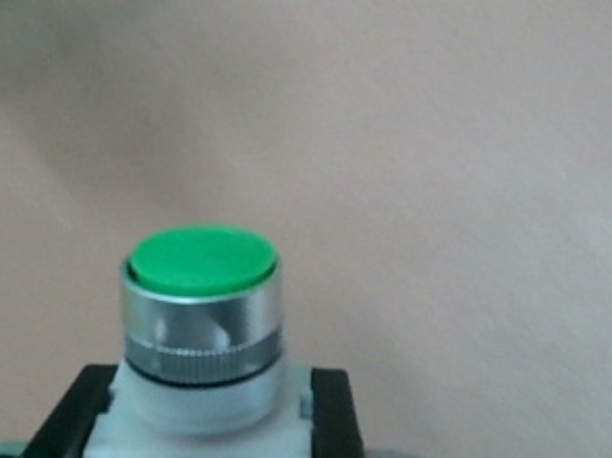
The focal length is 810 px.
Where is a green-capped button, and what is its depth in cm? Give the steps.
Pixel: (187, 262)
Opposite edges: (129, 262), (276, 262)
Span in pixels = 276 - 129 = 147 px
Real span ≈ 2.4 cm
Distance = focal length × real span / span in pixels = 810 × 2.4 / 147 = 13.2 cm
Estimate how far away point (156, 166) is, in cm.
25.6
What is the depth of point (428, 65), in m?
0.244
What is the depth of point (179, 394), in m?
0.124
